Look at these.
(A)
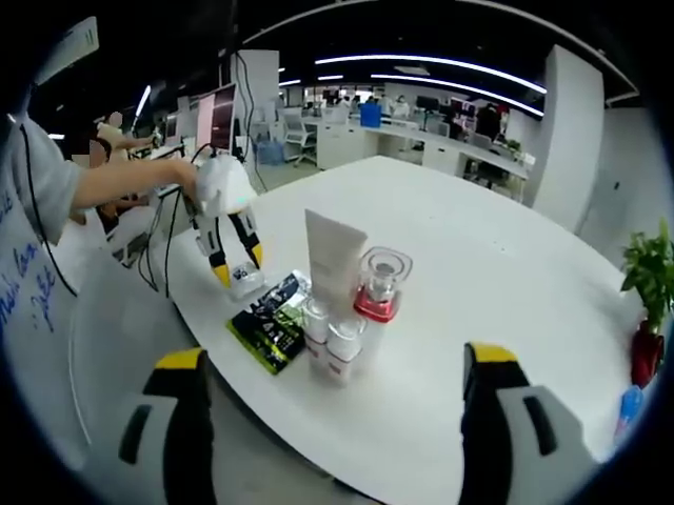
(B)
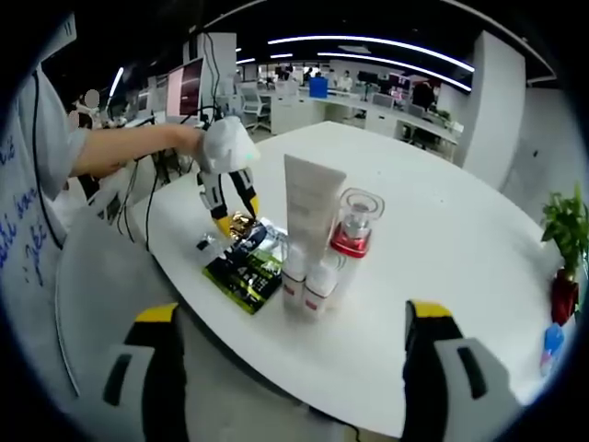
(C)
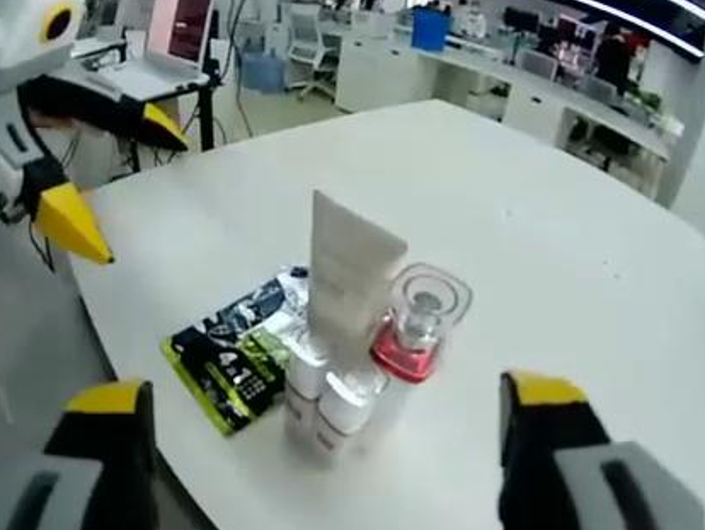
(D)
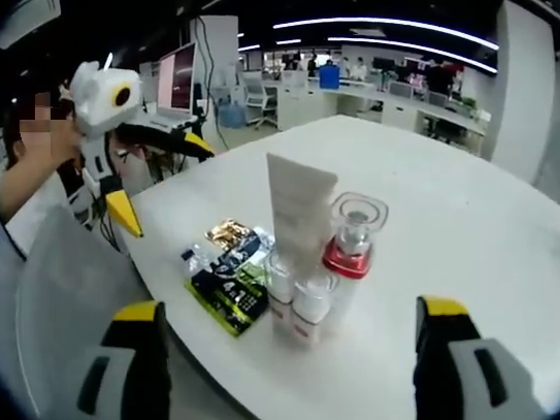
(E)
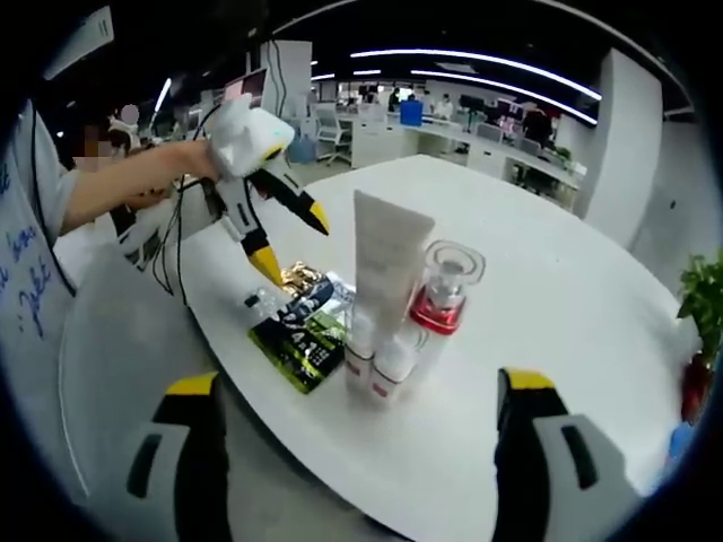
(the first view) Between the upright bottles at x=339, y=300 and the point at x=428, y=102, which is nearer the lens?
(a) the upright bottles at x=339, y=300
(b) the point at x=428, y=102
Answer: (a) the upright bottles at x=339, y=300
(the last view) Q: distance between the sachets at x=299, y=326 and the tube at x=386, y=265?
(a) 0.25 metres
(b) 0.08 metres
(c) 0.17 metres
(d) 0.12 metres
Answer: (c) 0.17 metres
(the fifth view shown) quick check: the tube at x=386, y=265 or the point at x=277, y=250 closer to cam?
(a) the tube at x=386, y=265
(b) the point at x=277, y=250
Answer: (a) the tube at x=386, y=265
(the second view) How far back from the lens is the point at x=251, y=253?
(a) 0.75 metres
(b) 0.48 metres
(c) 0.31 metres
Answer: (c) 0.31 metres
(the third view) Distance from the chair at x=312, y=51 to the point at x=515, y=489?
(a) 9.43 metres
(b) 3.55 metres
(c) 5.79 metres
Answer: (b) 3.55 metres
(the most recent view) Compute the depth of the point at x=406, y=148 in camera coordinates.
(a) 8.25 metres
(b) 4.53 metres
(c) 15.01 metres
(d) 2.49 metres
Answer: (d) 2.49 metres
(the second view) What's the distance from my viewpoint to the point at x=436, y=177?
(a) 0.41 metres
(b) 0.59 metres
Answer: (b) 0.59 metres
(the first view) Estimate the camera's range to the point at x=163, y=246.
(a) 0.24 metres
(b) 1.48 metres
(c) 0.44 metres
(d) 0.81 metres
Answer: (c) 0.44 metres
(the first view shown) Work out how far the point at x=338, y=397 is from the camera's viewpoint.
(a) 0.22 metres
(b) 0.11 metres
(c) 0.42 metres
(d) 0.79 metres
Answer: (a) 0.22 metres
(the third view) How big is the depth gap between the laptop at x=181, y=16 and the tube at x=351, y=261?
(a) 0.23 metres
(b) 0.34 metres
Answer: (b) 0.34 metres
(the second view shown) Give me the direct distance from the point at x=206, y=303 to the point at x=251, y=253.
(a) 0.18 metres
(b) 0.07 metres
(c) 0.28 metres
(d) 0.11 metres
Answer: (d) 0.11 metres
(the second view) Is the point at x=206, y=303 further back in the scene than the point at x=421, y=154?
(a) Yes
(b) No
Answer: (b) No
